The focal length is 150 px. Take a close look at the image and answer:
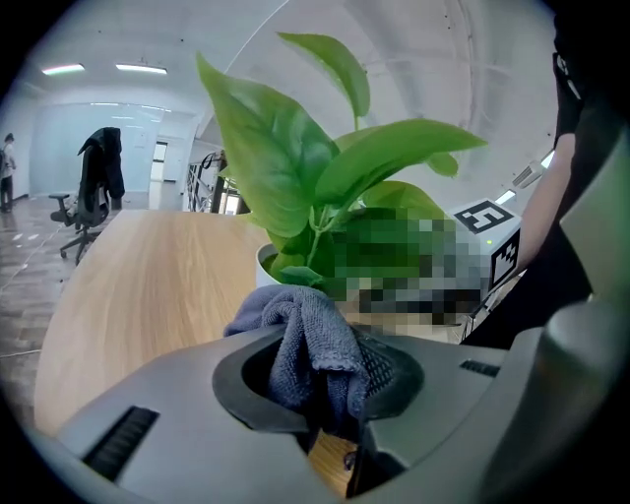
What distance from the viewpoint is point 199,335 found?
133 mm

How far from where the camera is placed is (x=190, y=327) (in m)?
0.136

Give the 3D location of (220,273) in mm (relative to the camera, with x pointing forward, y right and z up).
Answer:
(247, -174, -40)

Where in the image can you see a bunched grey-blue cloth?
(306, 341)

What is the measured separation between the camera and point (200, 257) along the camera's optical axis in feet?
0.864

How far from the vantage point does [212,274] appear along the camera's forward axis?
23.5cm

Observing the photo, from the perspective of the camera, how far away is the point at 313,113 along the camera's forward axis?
11.714ft

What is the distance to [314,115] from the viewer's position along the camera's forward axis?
364.0 centimetres

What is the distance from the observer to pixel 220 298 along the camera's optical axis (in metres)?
0.196

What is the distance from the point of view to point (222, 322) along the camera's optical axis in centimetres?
16.2

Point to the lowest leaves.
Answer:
[325, 186]
